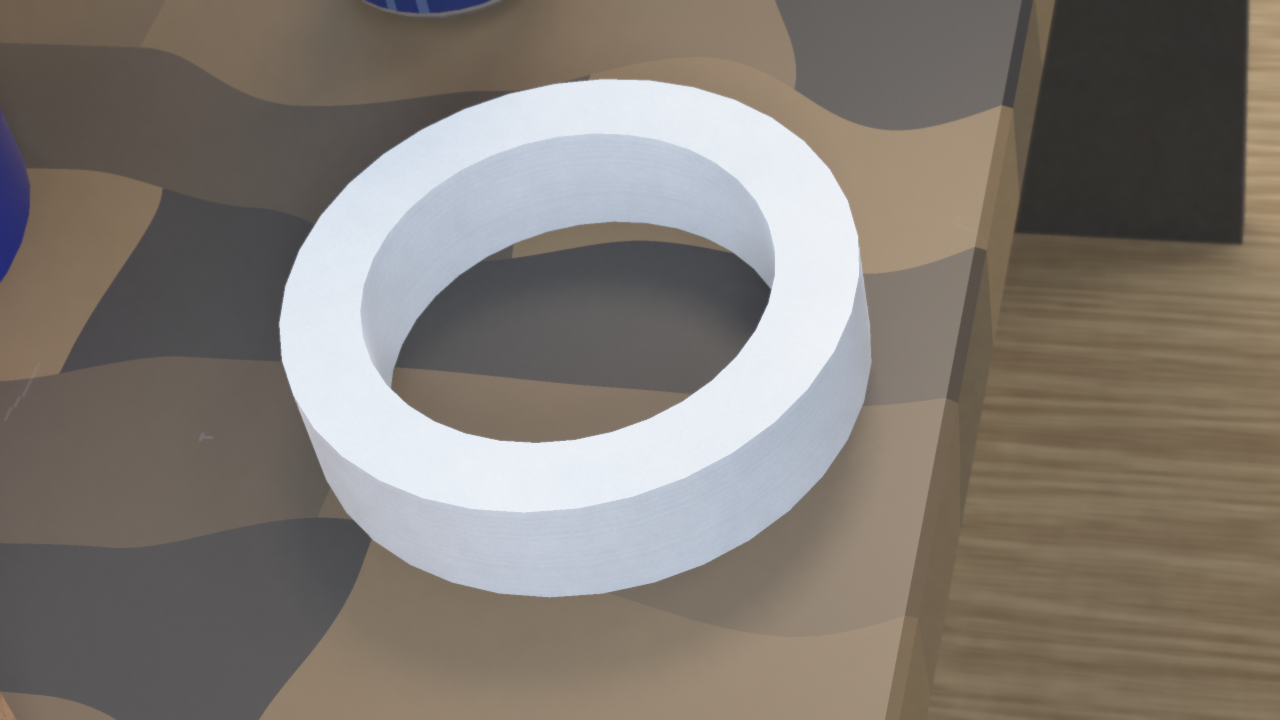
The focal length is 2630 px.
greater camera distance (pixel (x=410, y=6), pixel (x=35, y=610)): Pixel (x=410, y=6).
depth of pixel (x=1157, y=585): 1256 mm.
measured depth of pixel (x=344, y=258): 487 mm.
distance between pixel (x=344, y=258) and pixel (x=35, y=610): 85 mm.
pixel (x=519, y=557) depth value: 450 mm.
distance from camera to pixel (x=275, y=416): 496 mm.
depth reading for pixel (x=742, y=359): 455 mm.
